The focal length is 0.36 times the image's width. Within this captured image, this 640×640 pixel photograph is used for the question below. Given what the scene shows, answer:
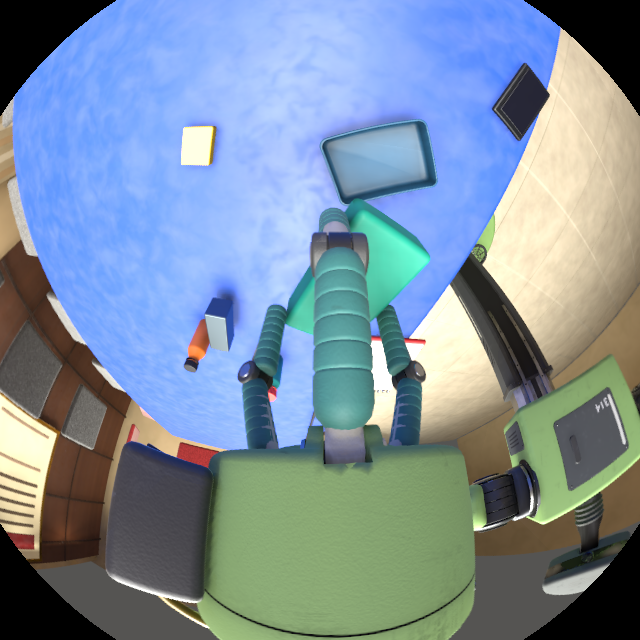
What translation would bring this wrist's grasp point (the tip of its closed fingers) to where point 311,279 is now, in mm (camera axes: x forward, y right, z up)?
(-3, -12, 8)

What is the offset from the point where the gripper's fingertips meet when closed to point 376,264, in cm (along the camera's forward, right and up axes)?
(-1.5, 2.2, 1.4)

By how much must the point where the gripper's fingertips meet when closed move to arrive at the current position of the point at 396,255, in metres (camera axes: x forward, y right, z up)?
(-0.020, 0.032, 0.019)

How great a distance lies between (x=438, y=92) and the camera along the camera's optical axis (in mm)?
152

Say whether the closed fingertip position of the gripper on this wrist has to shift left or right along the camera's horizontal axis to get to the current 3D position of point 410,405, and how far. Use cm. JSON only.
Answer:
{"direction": "right", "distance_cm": 3.5}

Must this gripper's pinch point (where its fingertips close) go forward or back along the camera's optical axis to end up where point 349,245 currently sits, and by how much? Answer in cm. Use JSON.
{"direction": "back", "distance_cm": 7.1}

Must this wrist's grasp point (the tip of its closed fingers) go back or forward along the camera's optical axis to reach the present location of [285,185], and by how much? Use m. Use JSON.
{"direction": "forward", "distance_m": 0.133}

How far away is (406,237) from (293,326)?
0.09 meters

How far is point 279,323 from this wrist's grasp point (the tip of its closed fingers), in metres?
0.04

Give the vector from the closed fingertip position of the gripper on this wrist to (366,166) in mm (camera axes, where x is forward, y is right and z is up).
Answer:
(109, 52, 179)

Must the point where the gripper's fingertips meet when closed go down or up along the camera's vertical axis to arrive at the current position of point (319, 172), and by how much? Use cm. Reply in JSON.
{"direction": "up", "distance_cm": 17.4}

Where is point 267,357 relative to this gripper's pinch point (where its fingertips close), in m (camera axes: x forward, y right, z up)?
(-0.011, -0.035, -0.035)

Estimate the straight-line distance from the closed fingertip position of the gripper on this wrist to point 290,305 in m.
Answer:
0.03

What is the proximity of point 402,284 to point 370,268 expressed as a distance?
22mm

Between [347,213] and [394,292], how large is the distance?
52 mm

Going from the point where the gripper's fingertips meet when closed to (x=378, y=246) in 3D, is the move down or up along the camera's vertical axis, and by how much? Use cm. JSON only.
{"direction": "up", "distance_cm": 2.2}

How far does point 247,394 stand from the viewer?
0.10m

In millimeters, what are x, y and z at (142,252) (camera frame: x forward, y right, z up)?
(323, -331, 126)

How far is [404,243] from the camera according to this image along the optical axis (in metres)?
0.10

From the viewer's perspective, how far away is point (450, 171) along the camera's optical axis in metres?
0.23
